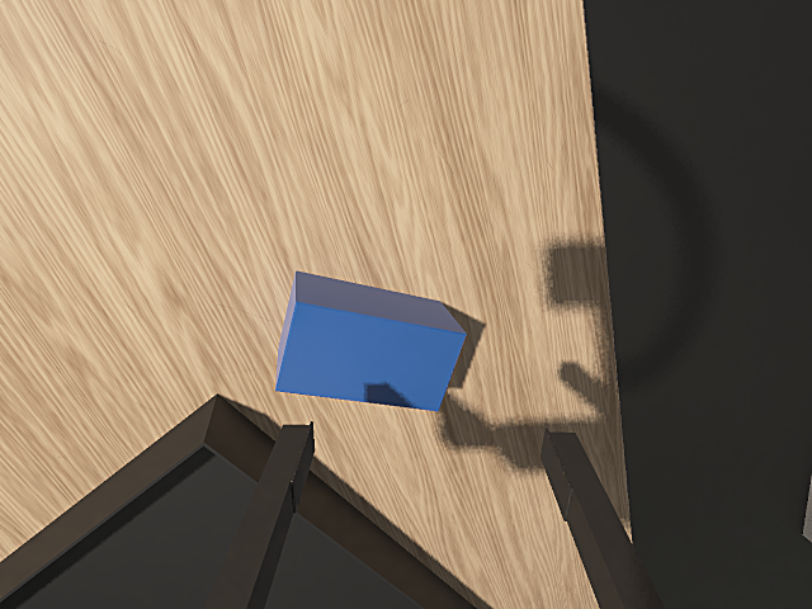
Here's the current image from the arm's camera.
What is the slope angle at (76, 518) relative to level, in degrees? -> 90
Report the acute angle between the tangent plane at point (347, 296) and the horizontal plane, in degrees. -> 90
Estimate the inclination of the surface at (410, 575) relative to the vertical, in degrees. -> 0
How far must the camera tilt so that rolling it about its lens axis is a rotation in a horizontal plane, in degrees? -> 25
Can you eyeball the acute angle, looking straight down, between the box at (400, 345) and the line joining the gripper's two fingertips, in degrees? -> 16
